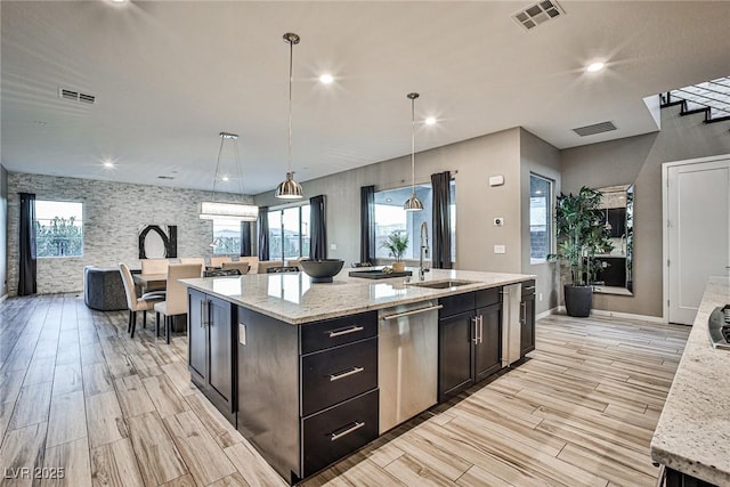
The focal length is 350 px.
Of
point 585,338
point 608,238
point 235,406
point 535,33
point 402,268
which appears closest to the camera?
point 235,406

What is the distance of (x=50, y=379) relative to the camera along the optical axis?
3.11 m

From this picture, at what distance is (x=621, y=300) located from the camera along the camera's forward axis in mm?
5559

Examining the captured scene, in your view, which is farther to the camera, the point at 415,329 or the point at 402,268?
the point at 402,268

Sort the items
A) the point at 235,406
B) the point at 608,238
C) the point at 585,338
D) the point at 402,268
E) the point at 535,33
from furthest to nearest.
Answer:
the point at 608,238
the point at 585,338
the point at 402,268
the point at 535,33
the point at 235,406

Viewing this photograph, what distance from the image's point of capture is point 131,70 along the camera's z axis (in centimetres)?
325

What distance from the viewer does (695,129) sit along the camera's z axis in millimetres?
4910

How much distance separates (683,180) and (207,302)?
6320 millimetres

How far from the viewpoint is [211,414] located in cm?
250

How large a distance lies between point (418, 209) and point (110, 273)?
564 centimetres

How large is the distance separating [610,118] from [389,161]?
141 inches

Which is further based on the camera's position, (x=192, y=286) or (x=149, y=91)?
(x=149, y=91)

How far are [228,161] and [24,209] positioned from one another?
17.0 ft

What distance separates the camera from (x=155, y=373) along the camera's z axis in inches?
129

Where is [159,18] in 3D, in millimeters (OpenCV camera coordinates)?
(-1487, -1623, 2523)

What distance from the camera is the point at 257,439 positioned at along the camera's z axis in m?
2.05

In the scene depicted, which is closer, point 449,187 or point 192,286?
point 192,286

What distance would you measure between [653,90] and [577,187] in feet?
7.60

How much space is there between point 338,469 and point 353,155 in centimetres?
549

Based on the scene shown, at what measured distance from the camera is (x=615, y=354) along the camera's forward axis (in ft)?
12.3

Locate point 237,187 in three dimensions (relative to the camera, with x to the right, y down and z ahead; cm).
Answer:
(-369, -162, 1014)

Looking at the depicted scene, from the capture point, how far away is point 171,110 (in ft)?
13.9

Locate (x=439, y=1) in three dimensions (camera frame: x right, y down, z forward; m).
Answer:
(0.51, -1.64, 2.37)
